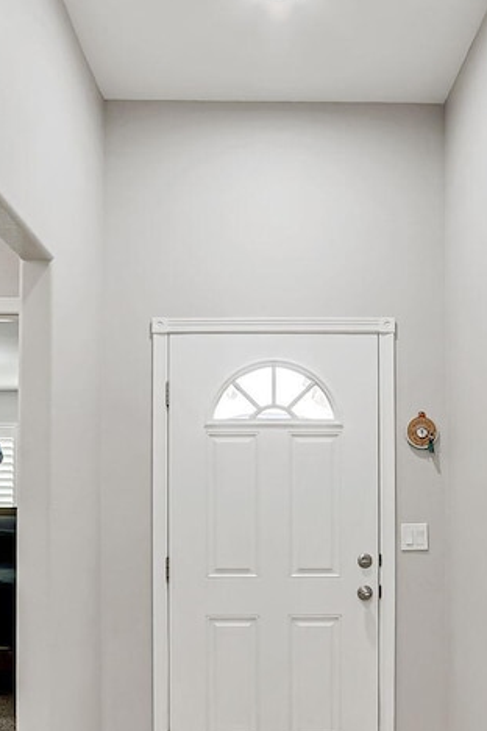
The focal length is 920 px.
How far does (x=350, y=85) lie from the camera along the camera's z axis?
3.86m

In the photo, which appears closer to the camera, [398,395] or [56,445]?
[56,445]

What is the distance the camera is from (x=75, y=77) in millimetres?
3462

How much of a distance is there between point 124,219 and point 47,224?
3.33 ft

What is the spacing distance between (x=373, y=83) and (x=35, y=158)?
1.61 m

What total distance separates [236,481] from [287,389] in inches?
17.4

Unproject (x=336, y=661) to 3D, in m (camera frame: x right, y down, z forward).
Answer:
(0.39, 1.23, 3.73)

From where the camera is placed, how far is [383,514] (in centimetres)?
379

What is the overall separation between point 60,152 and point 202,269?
933mm

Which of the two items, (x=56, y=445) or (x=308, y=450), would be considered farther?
(x=308, y=450)

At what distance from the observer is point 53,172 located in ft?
10.1

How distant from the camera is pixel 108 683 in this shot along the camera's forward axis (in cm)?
370

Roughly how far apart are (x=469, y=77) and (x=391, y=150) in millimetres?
531

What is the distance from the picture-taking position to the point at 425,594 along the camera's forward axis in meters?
3.75

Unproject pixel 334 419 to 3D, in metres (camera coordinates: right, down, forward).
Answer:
(0.38, 0.23, 3.85)

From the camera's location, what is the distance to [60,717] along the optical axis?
2.99m

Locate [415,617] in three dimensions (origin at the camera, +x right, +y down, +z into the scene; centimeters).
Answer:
(72, 105, 374)

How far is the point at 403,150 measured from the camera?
400 centimetres

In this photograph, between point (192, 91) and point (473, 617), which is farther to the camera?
point (192, 91)

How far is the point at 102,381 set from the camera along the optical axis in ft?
12.7

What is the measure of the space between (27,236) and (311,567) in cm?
181
